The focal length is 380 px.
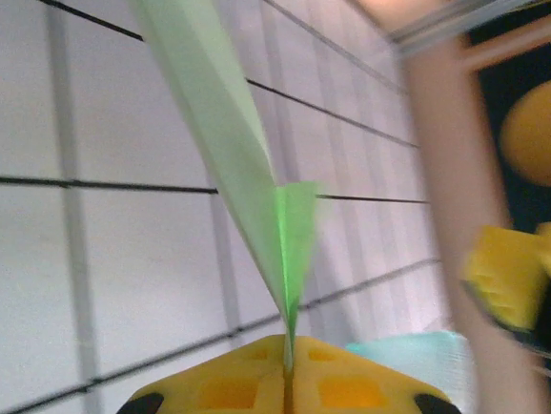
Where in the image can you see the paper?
(230, 137)

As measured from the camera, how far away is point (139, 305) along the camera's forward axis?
209mm

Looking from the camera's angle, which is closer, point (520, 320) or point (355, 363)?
point (355, 363)

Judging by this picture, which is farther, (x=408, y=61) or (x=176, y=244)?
(x=408, y=61)

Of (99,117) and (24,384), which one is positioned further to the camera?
(99,117)

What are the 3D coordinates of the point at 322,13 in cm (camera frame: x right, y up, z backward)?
(6.0, 24.3, -47.7)

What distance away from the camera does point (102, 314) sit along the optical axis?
0.192m

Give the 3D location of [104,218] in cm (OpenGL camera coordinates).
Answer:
(-9.2, -0.7, -20.4)

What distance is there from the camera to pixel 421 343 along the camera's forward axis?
33.2 centimetres

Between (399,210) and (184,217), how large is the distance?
0.397m

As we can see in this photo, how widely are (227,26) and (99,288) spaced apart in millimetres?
237

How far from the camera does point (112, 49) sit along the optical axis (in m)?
0.229

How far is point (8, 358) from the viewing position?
0.158 meters

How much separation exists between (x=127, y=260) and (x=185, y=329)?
5.6 cm

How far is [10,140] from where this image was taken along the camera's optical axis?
6.94 inches

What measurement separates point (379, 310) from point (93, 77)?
0.375 metres

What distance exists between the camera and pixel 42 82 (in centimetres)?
19.3

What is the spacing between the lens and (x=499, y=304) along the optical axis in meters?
0.210
